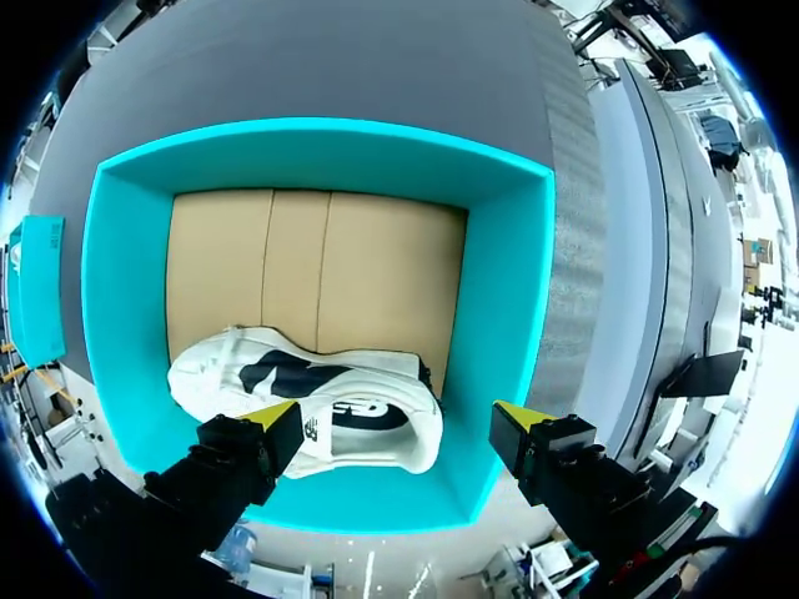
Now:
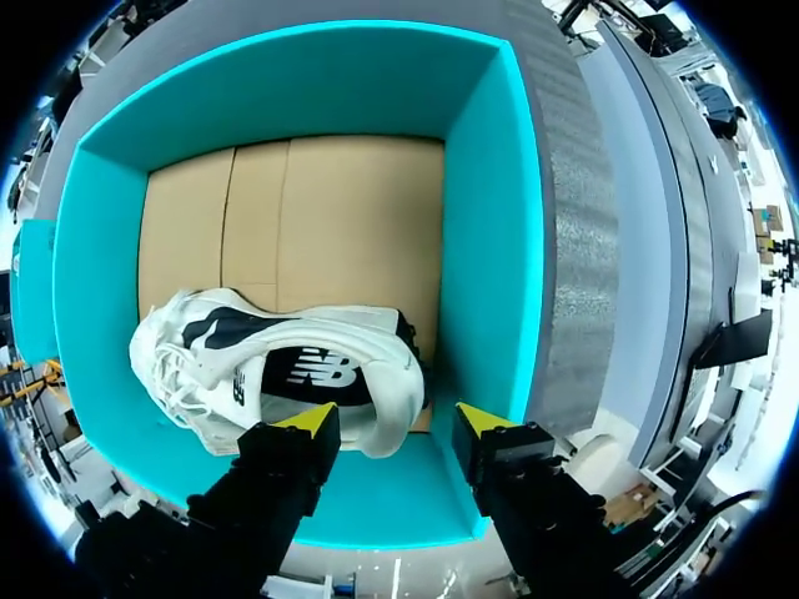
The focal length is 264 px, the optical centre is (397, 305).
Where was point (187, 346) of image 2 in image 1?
[249, 389]
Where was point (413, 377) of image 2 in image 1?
[438, 417]
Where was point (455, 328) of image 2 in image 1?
[463, 376]
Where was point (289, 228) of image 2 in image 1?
[329, 279]
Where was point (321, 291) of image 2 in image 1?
[356, 335]
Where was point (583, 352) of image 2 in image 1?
[557, 385]
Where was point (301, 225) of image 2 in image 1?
[341, 277]
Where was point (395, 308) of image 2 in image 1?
[416, 354]
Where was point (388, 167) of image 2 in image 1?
[419, 230]
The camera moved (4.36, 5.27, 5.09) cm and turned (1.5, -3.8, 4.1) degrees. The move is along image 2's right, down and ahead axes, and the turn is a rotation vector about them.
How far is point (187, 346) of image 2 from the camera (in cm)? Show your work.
In image 1: (249, 389)
Lens distortion: too large to triangulate
Depth ≈ 14.5 cm
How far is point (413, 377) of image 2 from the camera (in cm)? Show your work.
In image 1: (438, 417)
Lens distortion: too large to triangulate
Depth ≈ 14.0 cm
